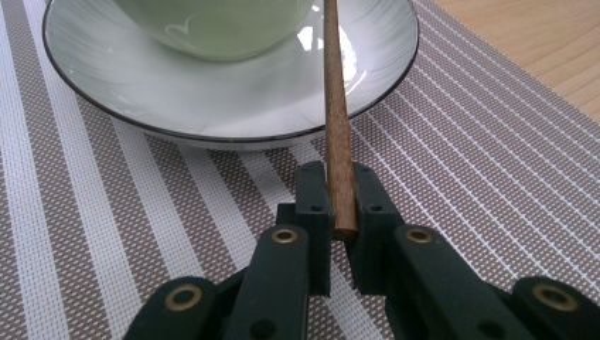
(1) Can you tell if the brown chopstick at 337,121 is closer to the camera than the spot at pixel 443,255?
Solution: no
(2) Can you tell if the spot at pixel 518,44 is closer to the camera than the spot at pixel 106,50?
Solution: no
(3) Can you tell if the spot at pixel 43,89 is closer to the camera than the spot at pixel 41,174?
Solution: no
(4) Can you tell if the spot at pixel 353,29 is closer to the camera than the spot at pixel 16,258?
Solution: no
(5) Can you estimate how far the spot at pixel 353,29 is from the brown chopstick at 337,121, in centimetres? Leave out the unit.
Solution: 11.6
